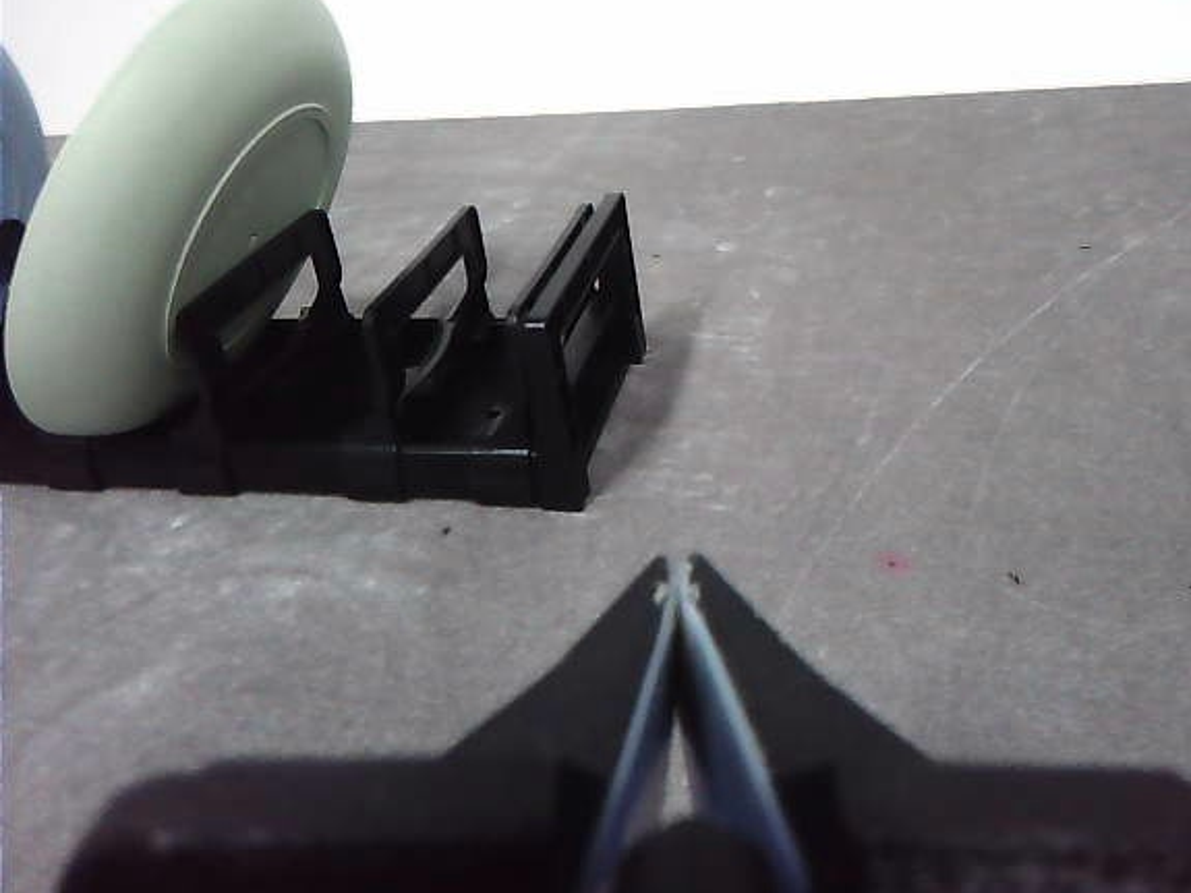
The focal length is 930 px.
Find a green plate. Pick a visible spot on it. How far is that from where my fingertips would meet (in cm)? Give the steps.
Where the fingertips would meet: pixel (687, 623), depth ≈ 12.3 cm
Green plate: pixel (177, 195), depth ≈ 30.1 cm
Ahead = object depth − fingertip depth = 30.1 − 12.3 = 17.8 cm
Right of the fingertips ≈ -16.2 cm
Down from the fingertips ≈ -9.5 cm
Total distance = √(ahead² + right² + down²) = √(17.8² + (-16.2)² + (-9.5)²) = 25.9 cm
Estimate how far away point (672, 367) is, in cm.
42.3
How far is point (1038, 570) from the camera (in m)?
0.295
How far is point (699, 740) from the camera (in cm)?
10.7
